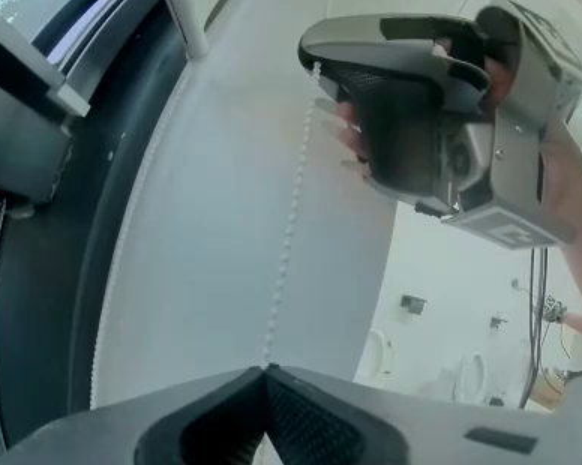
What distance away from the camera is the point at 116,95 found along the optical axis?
0.487 ft

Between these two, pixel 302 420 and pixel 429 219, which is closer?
pixel 302 420

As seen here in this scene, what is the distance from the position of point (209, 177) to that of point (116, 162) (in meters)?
0.08

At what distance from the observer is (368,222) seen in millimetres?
191

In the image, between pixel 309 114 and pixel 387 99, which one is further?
pixel 309 114

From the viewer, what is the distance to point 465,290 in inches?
69.31

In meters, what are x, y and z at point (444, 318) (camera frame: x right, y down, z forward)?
(1.326, 0.690, 1.689)

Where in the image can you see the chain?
(293,224)

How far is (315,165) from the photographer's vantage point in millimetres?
193

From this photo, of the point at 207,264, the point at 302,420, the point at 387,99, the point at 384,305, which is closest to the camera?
the point at 302,420

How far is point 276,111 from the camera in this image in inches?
7.77

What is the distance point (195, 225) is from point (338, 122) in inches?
6.07

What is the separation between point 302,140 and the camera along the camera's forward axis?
0.20 meters

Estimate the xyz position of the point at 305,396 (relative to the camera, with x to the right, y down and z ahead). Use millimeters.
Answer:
(7, 60, 70)

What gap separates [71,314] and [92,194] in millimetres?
97

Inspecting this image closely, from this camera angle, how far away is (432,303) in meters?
1.70

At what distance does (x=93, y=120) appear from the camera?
14.2 centimetres
